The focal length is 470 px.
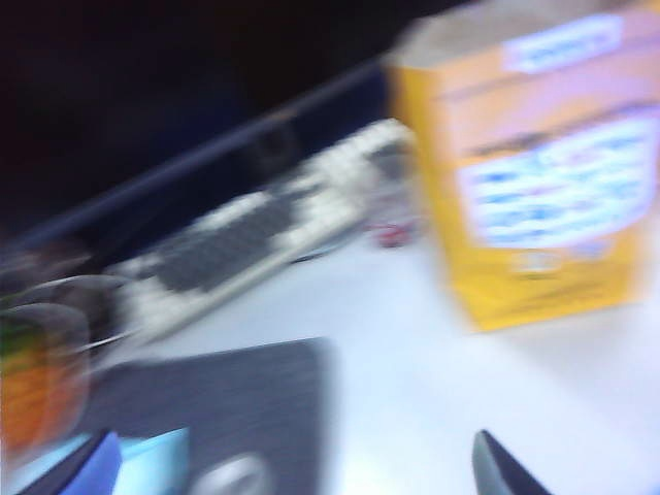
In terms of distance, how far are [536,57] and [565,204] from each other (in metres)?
0.11

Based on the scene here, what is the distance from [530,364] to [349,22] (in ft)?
1.32

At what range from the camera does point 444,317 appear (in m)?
0.48

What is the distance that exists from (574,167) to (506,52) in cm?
9.8

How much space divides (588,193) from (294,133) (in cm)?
44.2

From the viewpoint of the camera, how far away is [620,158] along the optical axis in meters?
0.32

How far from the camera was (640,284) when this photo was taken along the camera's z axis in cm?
41.0

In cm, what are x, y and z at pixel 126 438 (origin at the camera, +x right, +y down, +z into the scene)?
(-20.1, 17.9, 44.4)

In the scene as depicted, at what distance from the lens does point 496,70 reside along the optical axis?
0.905 feet

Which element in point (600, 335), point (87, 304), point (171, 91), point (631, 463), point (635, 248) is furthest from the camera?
point (87, 304)

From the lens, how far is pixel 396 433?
1.317 ft

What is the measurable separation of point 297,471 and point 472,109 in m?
0.30

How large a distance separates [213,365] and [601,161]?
0.39m

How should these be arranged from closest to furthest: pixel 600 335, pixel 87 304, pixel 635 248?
1. pixel 635 248
2. pixel 600 335
3. pixel 87 304

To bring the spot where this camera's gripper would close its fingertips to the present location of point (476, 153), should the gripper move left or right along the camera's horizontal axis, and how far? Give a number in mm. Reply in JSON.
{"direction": "right", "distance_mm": 102}

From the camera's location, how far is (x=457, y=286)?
0.45m

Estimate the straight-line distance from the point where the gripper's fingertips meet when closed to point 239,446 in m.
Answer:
0.35

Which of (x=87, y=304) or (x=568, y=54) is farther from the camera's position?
(x=87, y=304)

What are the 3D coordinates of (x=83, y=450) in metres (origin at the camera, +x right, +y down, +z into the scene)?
(-0.047, 0.037, 0.086)

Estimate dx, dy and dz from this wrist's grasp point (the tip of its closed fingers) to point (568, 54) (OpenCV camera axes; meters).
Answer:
(0.139, -0.148, 0.171)

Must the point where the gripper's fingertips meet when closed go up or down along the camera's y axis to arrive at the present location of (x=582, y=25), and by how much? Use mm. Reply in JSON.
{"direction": "up", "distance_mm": 159}

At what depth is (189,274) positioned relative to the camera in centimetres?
58.7

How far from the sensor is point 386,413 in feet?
1.37

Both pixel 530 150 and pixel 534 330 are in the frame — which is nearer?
pixel 530 150

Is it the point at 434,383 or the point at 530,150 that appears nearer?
the point at 530,150

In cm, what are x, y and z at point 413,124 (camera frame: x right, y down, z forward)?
(5.6, -9.4, 35.3)

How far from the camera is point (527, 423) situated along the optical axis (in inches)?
14.85
